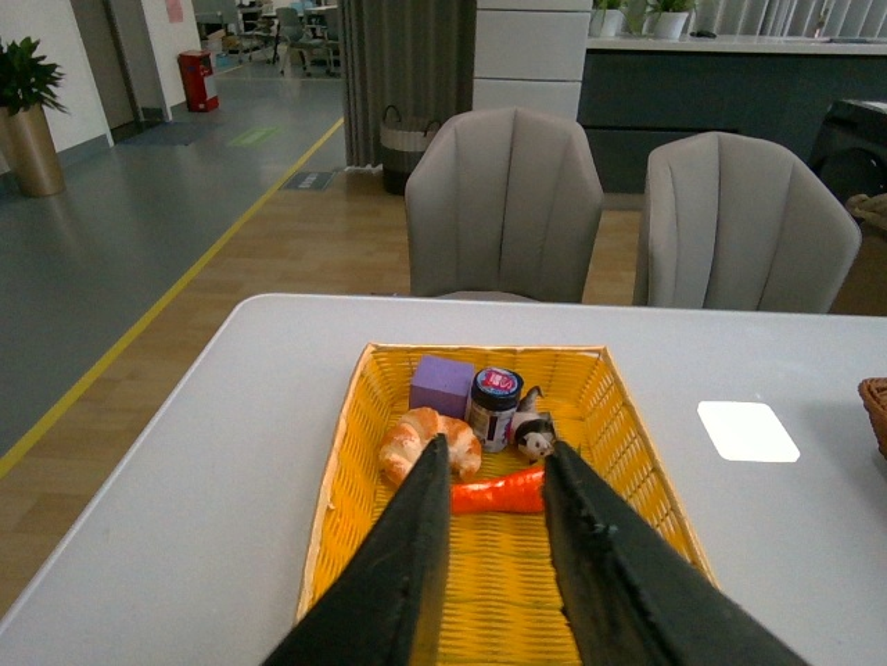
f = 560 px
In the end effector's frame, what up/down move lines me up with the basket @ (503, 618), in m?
down by 0.322 metres
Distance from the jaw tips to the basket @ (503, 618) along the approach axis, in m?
0.180 metres
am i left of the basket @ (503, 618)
yes
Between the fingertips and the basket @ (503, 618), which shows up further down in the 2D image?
the basket @ (503, 618)
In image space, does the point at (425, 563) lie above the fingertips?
no
